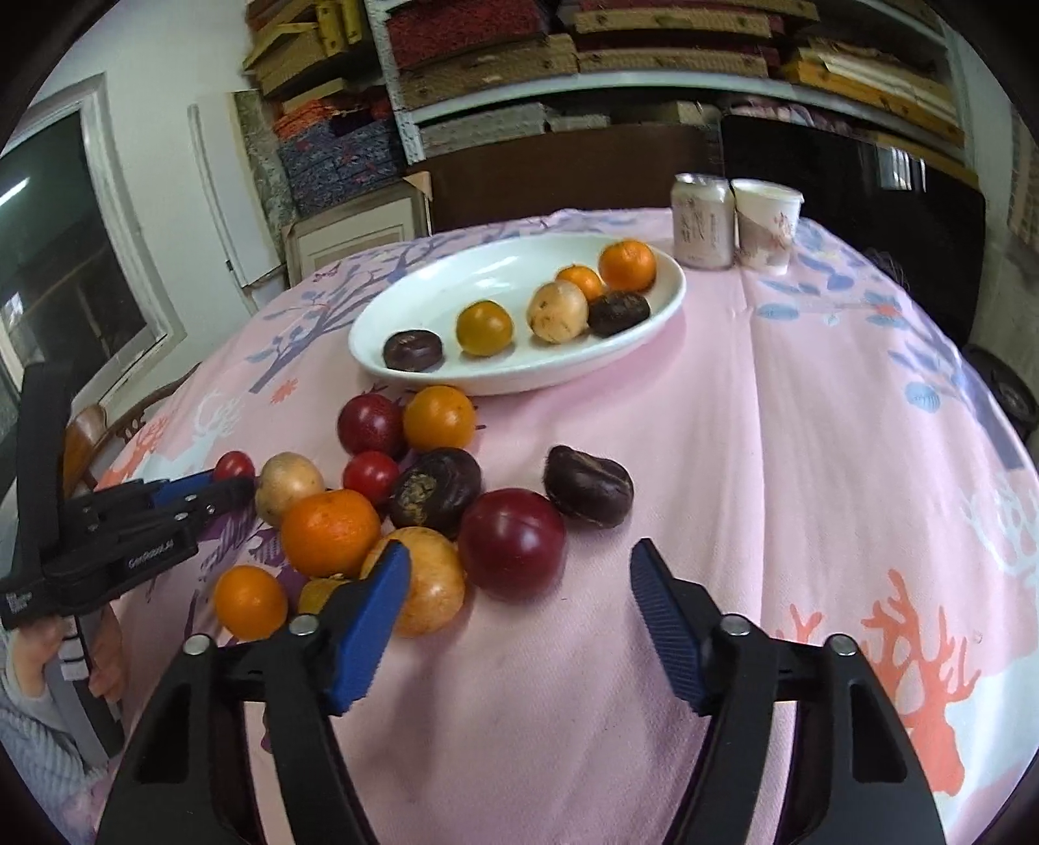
| object length the dark wrinkled fruit at [589, 488] | 3.7 cm |
| more distant: the dark red fruit at [513, 535] or the plate at [503, 271] | the plate |
| the dark wrinkled fruit at [589, 488] width (real) | 2.5 cm |
| the paper cup at [766, 207] camera range | 26.1 cm |
| breadth of the dark red fruit at [513, 535] | 3.9 cm |
